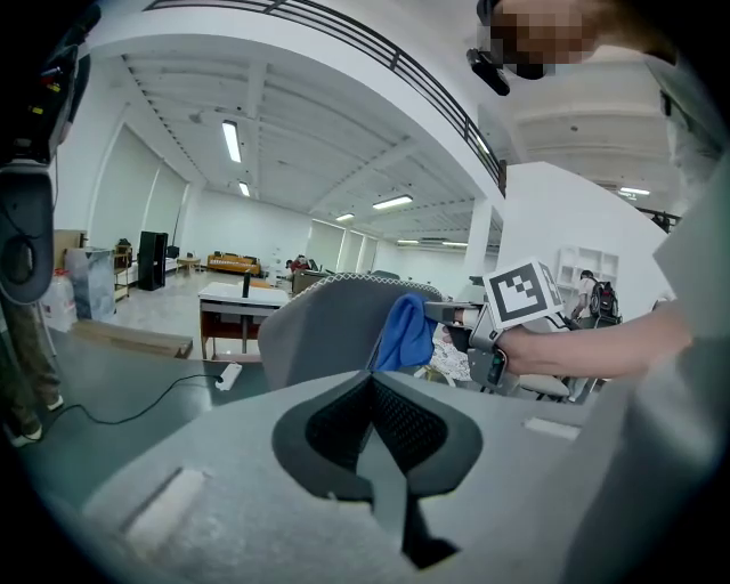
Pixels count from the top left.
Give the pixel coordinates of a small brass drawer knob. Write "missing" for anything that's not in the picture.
missing
